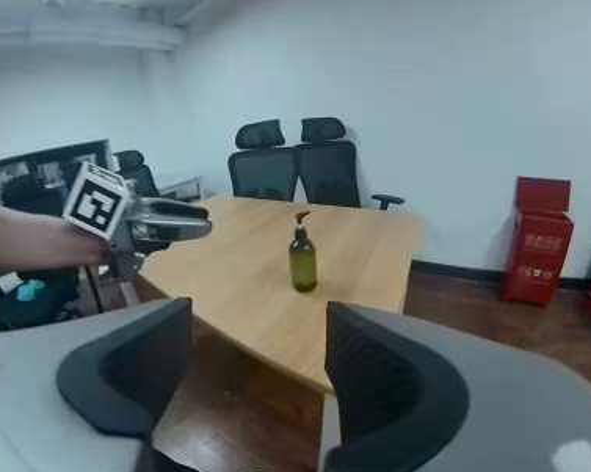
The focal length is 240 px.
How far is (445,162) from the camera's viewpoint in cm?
133.2

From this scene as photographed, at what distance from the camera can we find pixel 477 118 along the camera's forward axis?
1.129 metres

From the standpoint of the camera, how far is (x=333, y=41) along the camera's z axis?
50.52 inches

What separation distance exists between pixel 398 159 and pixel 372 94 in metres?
0.453

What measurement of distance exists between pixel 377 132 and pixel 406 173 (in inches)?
13.01

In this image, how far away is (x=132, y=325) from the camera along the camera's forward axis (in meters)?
0.062

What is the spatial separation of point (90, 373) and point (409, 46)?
1742mm

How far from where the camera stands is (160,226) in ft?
0.959

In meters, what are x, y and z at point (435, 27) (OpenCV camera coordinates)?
(0.871, -1.163, 0.981)

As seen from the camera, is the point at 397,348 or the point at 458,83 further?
the point at 458,83

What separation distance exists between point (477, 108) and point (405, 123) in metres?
0.446

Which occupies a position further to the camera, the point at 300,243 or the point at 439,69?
the point at 439,69

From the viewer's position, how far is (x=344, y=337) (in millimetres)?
86

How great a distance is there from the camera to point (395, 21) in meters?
1.058

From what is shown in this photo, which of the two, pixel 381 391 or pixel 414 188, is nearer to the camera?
pixel 381 391

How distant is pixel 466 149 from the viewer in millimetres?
1242

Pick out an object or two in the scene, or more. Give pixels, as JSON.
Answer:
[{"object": "bottle", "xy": [300, 259]}]

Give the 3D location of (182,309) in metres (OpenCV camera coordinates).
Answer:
(-0.042, 0.029, 0.084)
